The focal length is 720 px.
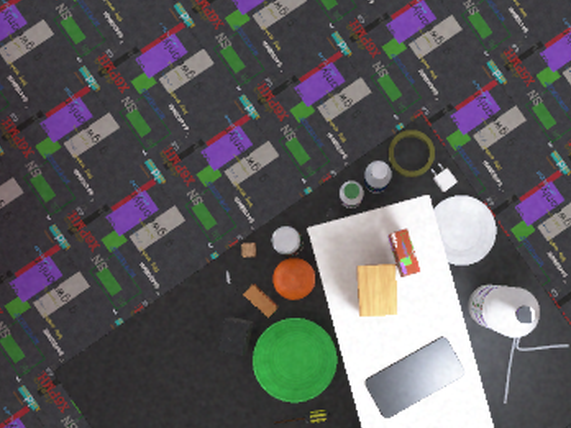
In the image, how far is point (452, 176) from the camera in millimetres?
1462

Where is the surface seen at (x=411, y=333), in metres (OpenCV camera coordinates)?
(0.204, 0.196, 1.157)

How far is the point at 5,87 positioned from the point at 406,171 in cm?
159.4

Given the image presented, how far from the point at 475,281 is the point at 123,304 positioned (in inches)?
52.90

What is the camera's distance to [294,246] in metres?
1.369

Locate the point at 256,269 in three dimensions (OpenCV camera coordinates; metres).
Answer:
(-0.058, 0.116, 1.506)

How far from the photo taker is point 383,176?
1.350 meters

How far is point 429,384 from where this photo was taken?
1140 millimetres

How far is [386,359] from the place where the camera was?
1157 mm

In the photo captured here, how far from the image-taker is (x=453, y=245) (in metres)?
1.472

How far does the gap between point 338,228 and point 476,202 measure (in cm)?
42.3

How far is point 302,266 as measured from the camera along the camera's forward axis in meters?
1.432

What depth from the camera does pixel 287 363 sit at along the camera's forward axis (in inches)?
58.36

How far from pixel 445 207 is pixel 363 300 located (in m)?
0.451
